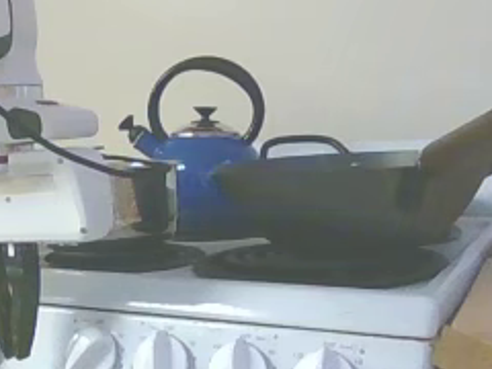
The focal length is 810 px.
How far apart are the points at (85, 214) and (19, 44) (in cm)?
14.8
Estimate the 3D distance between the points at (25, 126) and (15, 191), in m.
0.061
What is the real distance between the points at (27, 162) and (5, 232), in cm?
6.5
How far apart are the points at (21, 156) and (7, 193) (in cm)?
4.1
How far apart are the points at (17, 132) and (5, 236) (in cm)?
9.1
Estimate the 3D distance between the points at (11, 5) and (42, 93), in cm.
8.2
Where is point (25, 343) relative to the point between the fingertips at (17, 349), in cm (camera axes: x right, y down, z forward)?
0.8, -0.6, -0.7
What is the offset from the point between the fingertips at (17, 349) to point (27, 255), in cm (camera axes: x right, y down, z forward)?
1.3, -8.1, -2.5
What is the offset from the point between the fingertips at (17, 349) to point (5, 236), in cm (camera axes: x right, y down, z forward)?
-0.4, -9.7, -3.0
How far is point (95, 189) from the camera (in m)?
0.628
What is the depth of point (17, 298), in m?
0.669
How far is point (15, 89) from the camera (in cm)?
63.9
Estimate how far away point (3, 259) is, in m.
0.672
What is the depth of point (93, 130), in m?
0.648
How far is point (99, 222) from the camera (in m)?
0.627
